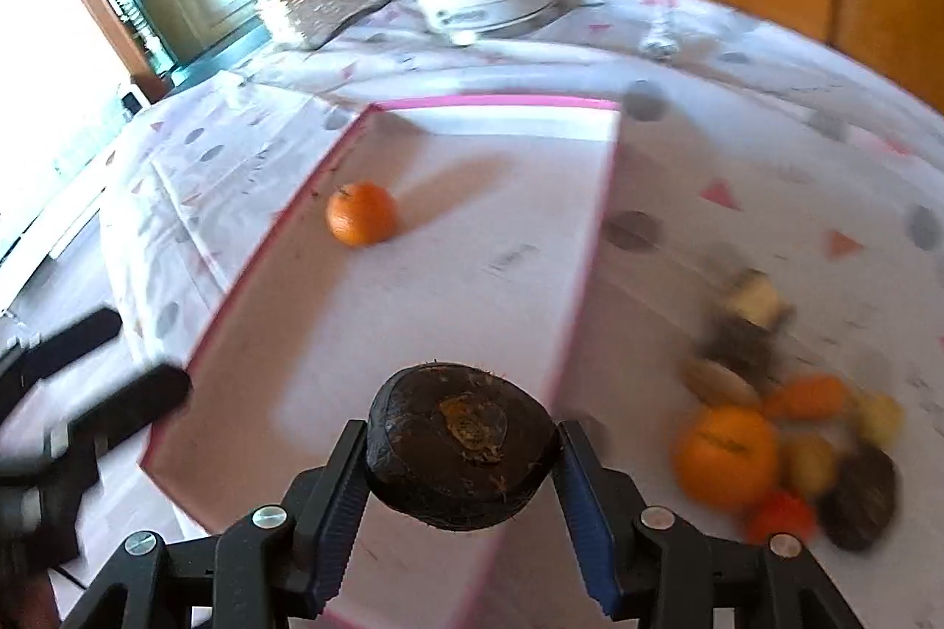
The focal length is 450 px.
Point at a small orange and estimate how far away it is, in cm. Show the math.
Location: (362, 214)
Edge pixels: (327, 224), (396, 205)
Span in pixels = sqrt((396 - 327)^2 + (224 - 205)^2) = 72 px
Actual span ≈ 4.2 cm
Distance from the camera = focal length * actual span / span in pixels = 450 * 4.2 / 72 = 26.2 cm
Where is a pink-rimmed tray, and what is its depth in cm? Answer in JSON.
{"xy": [497, 287], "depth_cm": 22.9}
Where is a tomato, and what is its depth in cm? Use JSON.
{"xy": [781, 518], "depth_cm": 12.5}
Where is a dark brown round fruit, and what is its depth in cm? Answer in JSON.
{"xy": [461, 444], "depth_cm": 9.7}
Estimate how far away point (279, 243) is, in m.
0.268
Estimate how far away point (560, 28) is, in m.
0.385
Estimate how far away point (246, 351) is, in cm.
25.1
